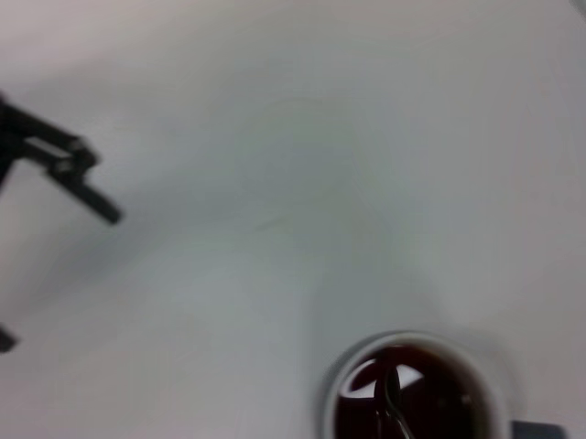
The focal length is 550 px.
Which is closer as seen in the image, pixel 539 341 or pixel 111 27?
pixel 539 341

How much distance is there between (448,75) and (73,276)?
0.29 metres

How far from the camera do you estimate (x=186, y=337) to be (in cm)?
34.9

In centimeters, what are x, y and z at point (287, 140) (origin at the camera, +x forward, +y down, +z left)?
(39.2, -5.7, 0.9)

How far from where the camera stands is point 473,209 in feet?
1.21

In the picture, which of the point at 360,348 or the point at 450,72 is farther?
the point at 450,72

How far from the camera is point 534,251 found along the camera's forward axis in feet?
1.16

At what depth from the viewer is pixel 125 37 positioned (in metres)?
0.43

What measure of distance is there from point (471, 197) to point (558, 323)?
94mm

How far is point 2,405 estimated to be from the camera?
33.8 cm

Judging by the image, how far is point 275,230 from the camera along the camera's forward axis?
37.0cm

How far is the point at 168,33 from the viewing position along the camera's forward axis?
0.43 m

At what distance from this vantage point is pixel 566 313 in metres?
0.34

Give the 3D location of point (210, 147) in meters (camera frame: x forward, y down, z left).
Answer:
(0.394, -0.052, 0.063)

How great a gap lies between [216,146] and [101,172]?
83mm

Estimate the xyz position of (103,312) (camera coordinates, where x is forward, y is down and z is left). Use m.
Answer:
(0.357, 0.059, 0.125)

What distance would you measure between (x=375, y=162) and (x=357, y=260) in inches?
2.79

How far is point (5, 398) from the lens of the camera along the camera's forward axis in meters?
0.34

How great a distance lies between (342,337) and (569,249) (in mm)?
153

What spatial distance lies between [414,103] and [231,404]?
0.777 feet
